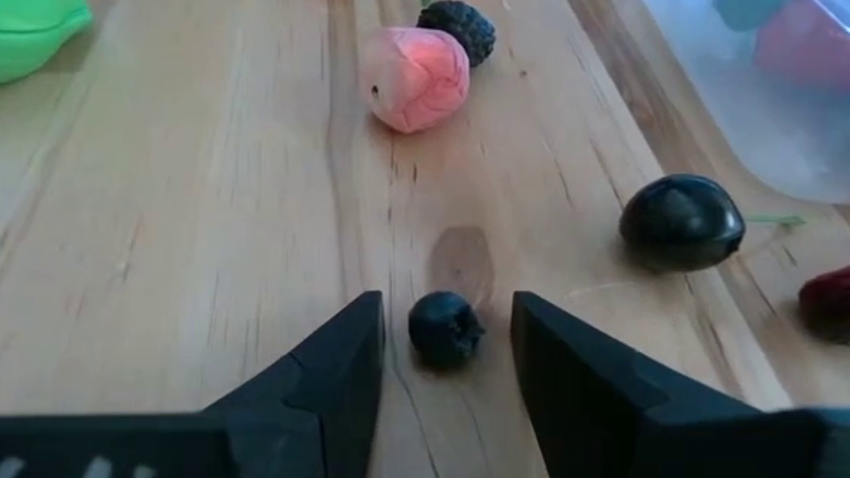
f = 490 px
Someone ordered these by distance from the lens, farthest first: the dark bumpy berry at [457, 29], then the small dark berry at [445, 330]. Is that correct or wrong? Correct
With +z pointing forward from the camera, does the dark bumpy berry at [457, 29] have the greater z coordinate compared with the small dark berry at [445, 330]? Yes
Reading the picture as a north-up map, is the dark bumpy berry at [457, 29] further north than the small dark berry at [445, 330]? Yes
